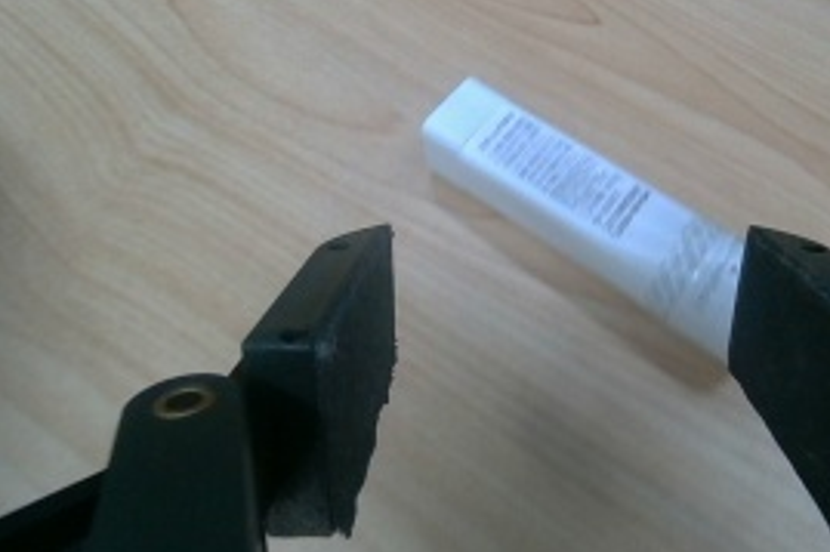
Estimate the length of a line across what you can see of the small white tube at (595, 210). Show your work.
True size ≈ 2.2 cm
Edge pixels: (567, 253), (622, 171)
Apparent size = √((622 - 567)² + (253 - 171)²) = 99 px
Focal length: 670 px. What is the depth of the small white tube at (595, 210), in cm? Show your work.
Depth = focal length × true size / apparent size = 670 × 2.2 / 99 = 14.9 cm
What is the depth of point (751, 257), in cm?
9.7
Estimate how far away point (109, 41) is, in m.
0.191
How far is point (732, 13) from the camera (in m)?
0.195
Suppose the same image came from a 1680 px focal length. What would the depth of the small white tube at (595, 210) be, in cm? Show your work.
Depth = focal length × true size / apparent size = 1680 × 2.2 / 99 = 37.3 cm
